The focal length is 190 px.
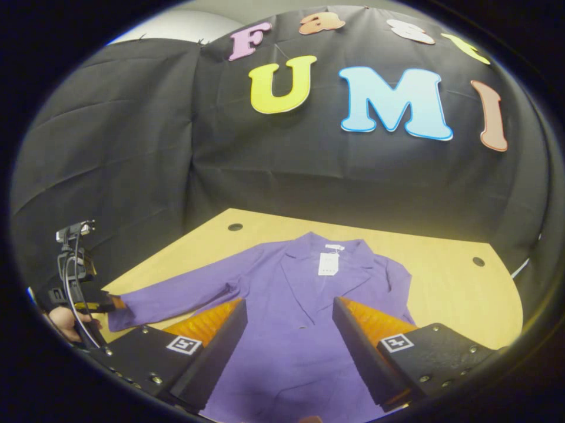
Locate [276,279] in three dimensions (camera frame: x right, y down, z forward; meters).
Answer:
(-0.014, 0.160, 0.367)

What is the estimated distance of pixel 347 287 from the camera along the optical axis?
33.1 cm

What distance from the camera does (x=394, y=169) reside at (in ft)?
1.63

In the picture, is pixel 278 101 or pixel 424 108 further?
pixel 278 101

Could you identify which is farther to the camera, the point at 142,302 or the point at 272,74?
the point at 272,74

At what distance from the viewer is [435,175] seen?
0.43m

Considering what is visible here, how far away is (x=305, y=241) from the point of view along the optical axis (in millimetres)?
486

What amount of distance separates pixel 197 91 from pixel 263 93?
1.516 ft

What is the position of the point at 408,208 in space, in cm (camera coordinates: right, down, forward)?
(40.1, -1.2, 51.1)

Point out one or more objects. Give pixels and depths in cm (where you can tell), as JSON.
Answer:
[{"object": "purple jacket", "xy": [295, 329], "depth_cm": 24.0}, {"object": "wooden table", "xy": [444, 293]}, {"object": "white tag", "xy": [329, 263], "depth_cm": 41.3}]

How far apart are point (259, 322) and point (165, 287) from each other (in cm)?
22.5

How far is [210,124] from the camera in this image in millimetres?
782

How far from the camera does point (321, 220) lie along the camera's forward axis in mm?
675

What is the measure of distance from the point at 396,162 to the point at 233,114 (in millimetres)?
684

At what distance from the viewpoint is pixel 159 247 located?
35.26 inches

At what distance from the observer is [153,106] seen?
26.77 inches

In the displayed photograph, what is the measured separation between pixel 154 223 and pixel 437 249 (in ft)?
4.08
